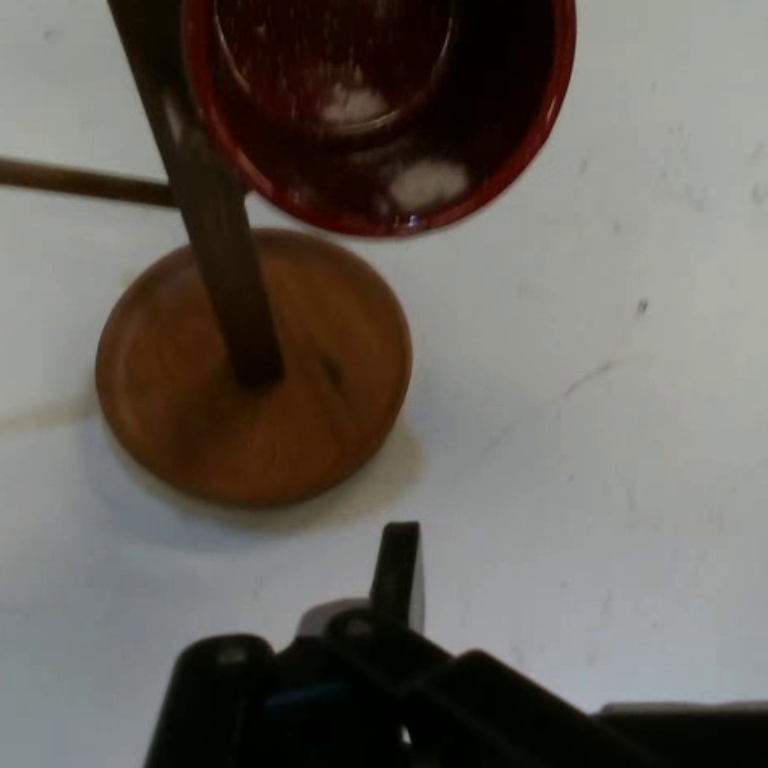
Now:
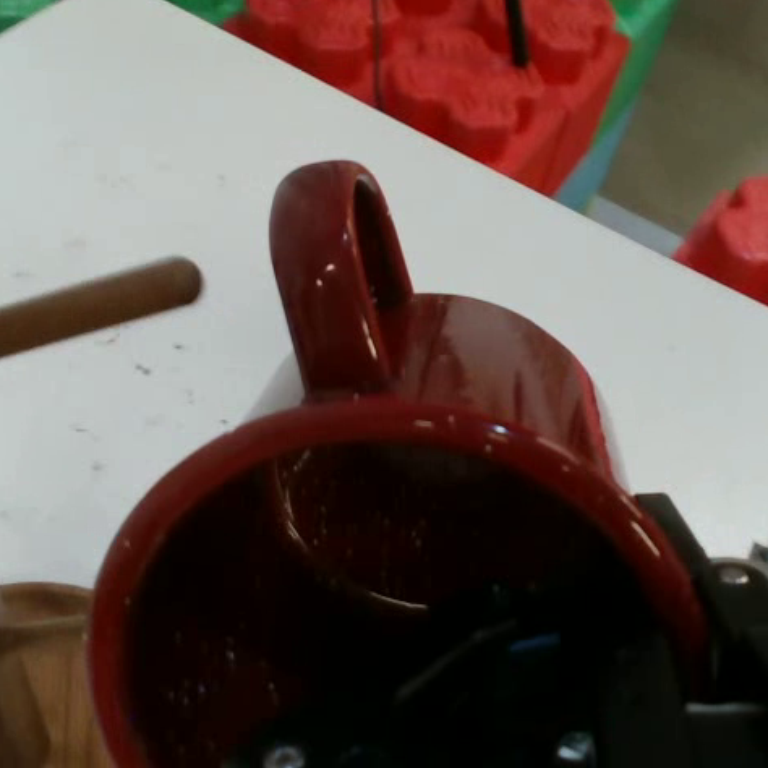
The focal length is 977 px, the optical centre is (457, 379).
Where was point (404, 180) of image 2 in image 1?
out of view
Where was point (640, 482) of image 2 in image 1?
[655, 11]
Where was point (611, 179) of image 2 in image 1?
out of view
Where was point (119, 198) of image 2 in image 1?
out of view
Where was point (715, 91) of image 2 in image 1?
out of view
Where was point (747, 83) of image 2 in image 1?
out of view
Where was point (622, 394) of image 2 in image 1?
out of view
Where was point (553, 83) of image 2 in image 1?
out of view
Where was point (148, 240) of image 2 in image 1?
out of view
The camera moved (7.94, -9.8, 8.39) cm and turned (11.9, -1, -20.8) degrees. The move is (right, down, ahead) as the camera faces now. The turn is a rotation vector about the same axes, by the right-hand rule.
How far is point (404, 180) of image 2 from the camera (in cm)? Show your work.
Same point in image 1: out of view, so can't triangulate
Estimated depth ≈ 67.2 cm
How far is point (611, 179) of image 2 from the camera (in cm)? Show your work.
Same point in image 1: out of view, so can't triangulate
Estimated depth ≈ 161.0 cm
